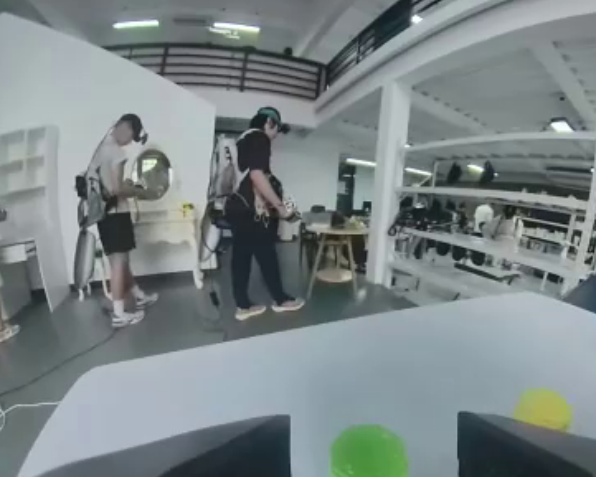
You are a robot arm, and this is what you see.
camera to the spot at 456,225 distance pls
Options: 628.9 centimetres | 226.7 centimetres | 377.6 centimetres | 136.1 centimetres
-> 226.7 centimetres
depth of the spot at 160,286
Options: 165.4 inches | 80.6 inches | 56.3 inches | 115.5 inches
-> 115.5 inches
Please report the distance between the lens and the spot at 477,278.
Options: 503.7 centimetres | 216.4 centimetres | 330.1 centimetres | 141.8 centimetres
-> 216.4 centimetres
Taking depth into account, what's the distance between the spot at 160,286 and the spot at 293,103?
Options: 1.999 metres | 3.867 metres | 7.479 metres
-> 3.867 metres
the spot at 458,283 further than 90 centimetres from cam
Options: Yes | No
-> Yes
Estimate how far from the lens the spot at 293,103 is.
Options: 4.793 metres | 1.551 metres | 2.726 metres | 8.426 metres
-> 4.793 metres
